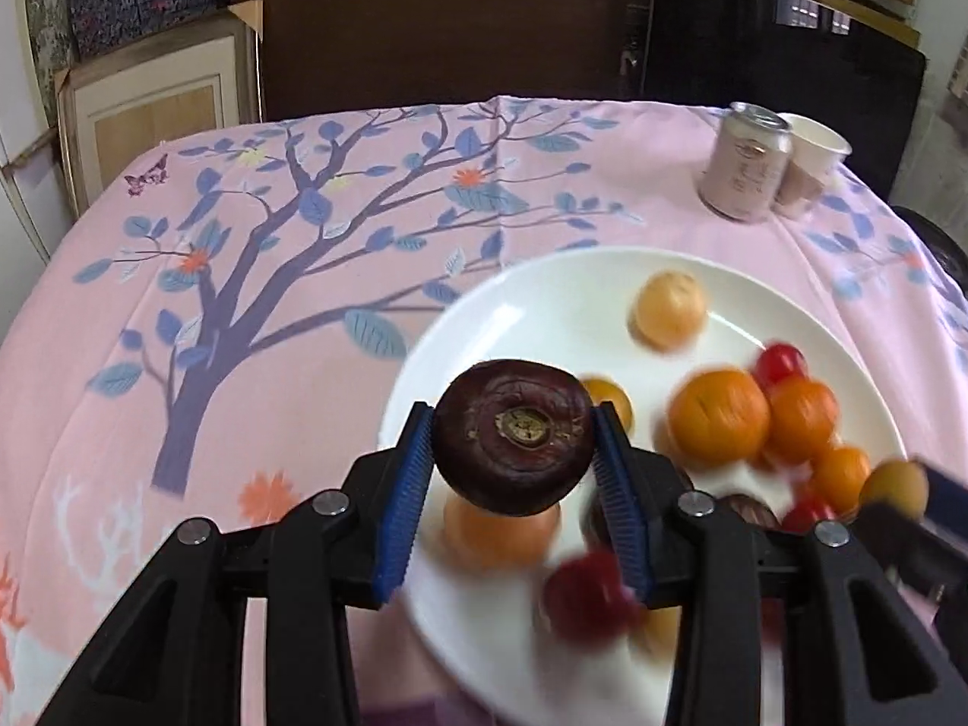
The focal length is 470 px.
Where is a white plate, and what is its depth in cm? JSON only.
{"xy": [558, 309], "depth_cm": 25.0}
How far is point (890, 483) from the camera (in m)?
0.110
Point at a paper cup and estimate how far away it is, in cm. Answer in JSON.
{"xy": [820, 148], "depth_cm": 31.7}
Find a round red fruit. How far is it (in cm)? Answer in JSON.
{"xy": [782, 361], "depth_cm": 21.6}
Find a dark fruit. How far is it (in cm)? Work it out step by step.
Position in the image: (511, 422)
Opposite edges: (431, 438), (593, 438)
Size in pixels = 593 - 431 = 162 px
Real size ≈ 3.9 cm
Distance = focal length · real size / size in pixels = 470 · 3.9 / 162 = 11.3 cm
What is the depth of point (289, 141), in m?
0.412
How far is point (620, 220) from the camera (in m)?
0.345
